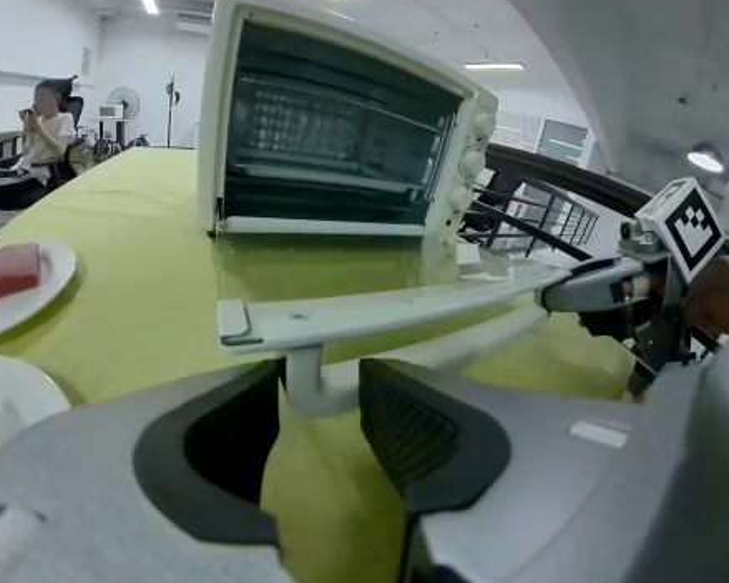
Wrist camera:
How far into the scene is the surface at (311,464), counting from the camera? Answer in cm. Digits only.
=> 12.4
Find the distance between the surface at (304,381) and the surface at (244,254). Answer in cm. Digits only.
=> 19.7
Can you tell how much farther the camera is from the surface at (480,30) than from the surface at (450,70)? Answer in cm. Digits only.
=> 238.3
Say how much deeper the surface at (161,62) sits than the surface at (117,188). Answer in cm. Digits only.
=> 226.3
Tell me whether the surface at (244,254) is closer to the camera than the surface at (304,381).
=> No.
